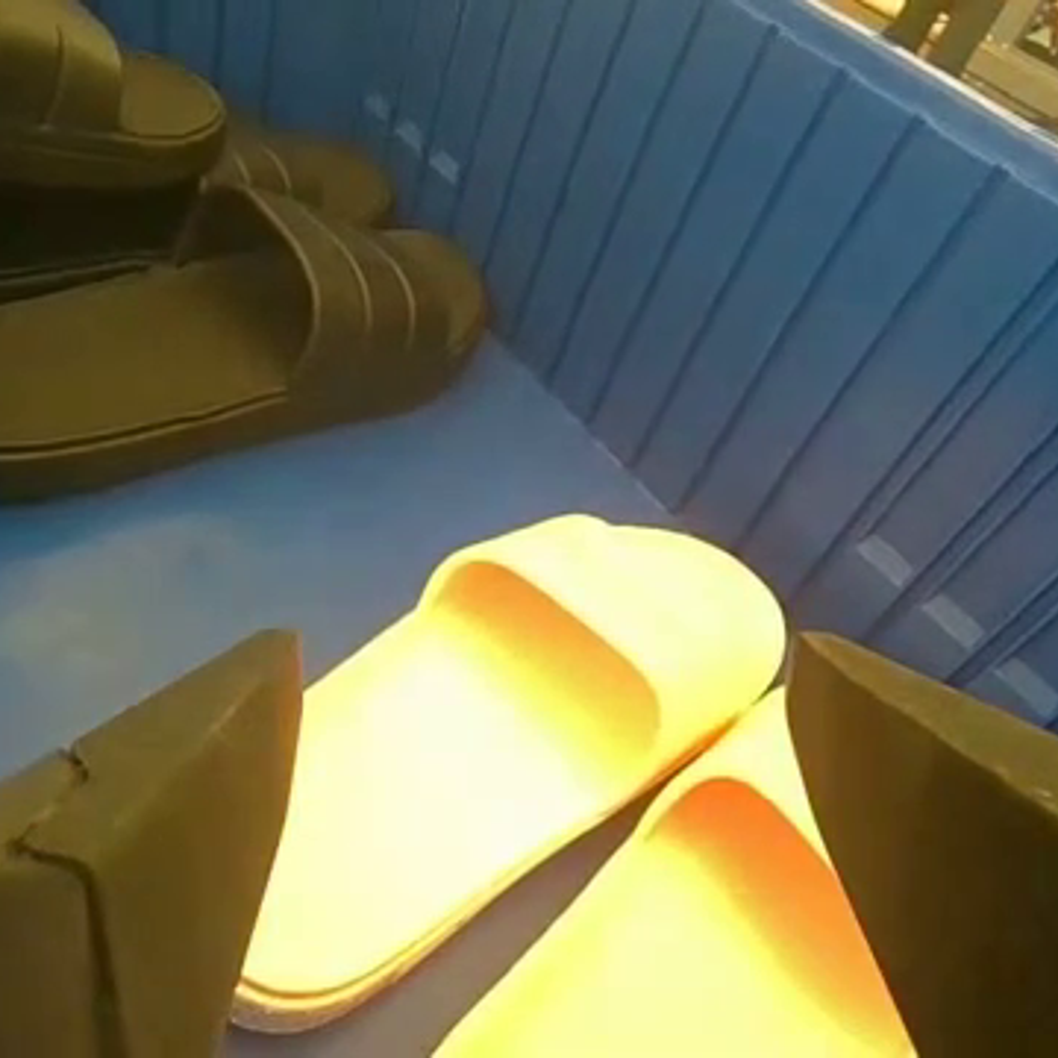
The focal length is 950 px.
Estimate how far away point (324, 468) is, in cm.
39.2
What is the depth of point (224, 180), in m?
0.410
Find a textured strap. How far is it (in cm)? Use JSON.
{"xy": [1, 60], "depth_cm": 32.6}
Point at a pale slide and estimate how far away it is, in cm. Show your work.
Position in the image: (589, 645)
Opposite edges: (376, 638), (542, 859)
Span in pixels = √((542 − 376)² + (859 − 638)²) = 276 px
True span ≈ 8.6 cm
Depth = focal length × true span ÷ span in pixels = 950 × 8.6 ÷ 276 = 29.6 cm
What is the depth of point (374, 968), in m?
0.238
